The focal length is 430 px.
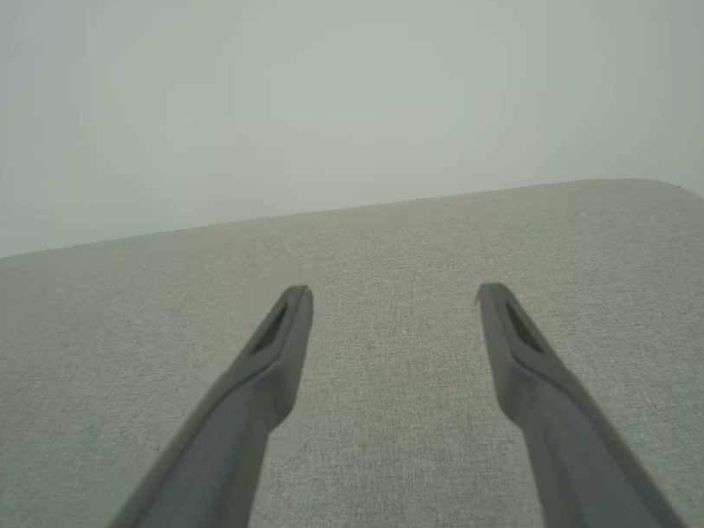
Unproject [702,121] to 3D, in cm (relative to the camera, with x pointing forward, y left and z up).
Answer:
(54.7, -48.6, 19.8)

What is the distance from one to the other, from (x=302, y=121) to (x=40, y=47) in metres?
0.359

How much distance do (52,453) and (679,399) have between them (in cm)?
36.1

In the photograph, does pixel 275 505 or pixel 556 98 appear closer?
pixel 275 505

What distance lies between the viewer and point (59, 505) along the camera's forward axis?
23.6 cm

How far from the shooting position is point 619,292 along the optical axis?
0.939ft

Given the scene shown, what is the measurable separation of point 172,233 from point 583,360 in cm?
45.1

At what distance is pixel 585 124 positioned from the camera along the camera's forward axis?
56.4 cm

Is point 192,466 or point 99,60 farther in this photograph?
point 99,60

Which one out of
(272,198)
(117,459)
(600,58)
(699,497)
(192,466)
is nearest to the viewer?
(192,466)

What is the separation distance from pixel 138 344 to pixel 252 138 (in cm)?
37.6

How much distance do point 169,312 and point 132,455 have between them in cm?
13.3

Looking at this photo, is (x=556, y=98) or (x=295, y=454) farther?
(x=556, y=98)

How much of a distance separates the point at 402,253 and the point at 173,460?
323 mm

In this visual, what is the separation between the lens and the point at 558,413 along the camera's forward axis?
0.228 feet

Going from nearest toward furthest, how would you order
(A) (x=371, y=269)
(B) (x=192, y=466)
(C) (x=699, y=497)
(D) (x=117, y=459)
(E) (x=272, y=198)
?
(B) (x=192, y=466) → (C) (x=699, y=497) → (D) (x=117, y=459) → (A) (x=371, y=269) → (E) (x=272, y=198)

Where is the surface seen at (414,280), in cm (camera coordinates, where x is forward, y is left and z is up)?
(33.6, -5.0, -1.3)

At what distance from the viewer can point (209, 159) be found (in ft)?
2.108

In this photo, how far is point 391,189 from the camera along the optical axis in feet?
2.102

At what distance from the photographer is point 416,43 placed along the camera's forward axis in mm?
532

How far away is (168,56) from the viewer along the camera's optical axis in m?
0.570

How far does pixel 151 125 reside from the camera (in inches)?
24.52

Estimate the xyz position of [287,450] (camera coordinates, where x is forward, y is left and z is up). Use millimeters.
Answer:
(234, 35, -101)
